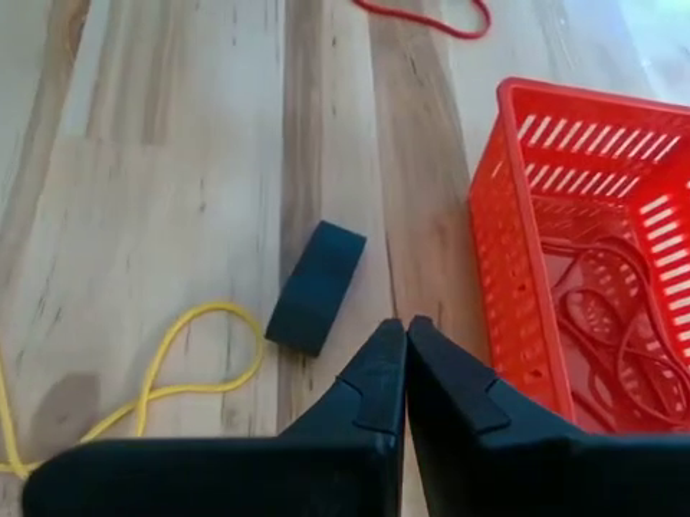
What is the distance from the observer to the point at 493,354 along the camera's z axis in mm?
176

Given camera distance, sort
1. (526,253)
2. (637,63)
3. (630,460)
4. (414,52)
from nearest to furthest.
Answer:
(630,460) < (526,253) < (414,52) < (637,63)

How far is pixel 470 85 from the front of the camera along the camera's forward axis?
245 mm

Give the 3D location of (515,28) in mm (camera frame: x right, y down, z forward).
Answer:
(102, -137, 273)

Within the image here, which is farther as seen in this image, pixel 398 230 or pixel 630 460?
pixel 398 230

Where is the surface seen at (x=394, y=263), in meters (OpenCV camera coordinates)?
(0.021, 0.002, 0.193)

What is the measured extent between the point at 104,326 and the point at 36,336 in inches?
0.79

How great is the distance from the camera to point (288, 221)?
191 mm

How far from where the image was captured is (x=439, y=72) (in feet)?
0.801

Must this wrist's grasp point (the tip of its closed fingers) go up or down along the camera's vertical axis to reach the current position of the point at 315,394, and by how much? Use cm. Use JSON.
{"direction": "down", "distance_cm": 2.9}

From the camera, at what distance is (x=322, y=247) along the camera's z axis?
172mm

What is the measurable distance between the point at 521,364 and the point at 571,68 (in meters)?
0.205

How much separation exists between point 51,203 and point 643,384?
0.244 metres

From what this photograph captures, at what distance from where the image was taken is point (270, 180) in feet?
0.648

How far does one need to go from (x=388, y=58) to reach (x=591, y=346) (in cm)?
17.0

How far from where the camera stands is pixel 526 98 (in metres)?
0.171

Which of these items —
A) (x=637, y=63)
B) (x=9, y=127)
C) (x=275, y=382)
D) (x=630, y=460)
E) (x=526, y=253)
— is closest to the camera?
(x=630, y=460)

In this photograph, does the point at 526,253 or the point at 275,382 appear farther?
the point at 275,382

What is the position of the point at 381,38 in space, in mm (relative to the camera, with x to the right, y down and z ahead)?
(20, -117, 246)

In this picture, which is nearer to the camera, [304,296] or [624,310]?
[304,296]

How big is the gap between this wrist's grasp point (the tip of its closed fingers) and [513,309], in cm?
6.4

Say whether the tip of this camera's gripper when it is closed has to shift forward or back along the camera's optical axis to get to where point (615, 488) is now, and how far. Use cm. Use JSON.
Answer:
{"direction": "back", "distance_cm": 7.4}

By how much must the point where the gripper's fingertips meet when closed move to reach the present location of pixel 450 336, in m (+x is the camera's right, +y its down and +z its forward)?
(0.027, 0.012, 0.076)

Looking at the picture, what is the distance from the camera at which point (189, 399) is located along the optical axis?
0.516 ft

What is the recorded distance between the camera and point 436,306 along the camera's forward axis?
18.8 centimetres

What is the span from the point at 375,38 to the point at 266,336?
0.173 metres

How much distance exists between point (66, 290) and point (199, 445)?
154mm
